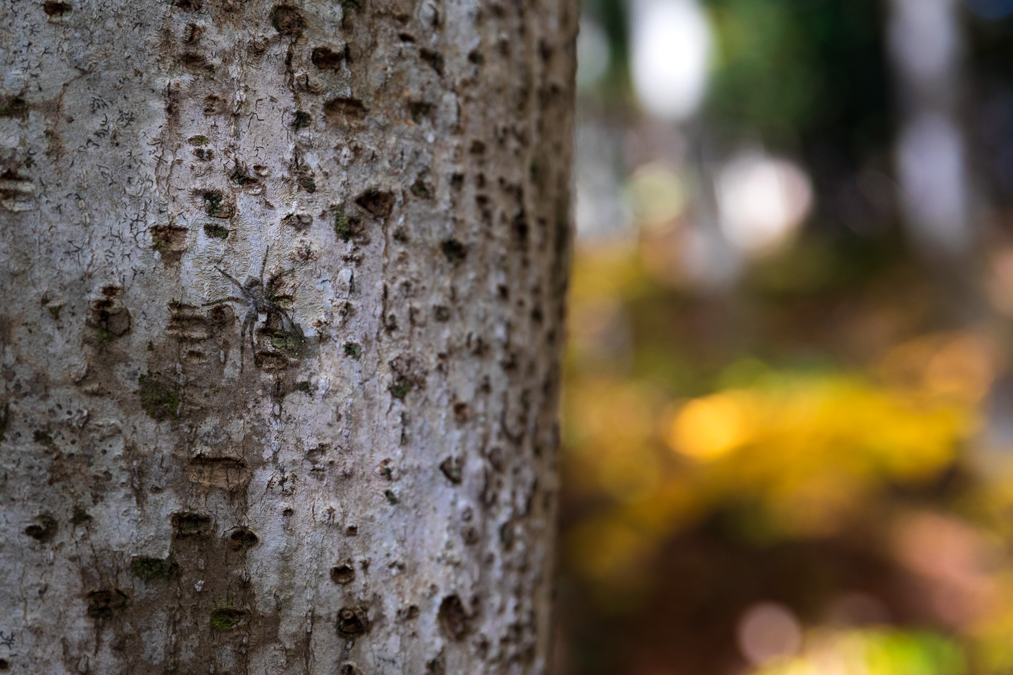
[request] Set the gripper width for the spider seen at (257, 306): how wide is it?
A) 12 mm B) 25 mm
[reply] B
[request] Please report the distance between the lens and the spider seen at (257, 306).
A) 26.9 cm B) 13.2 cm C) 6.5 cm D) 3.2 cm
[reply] A
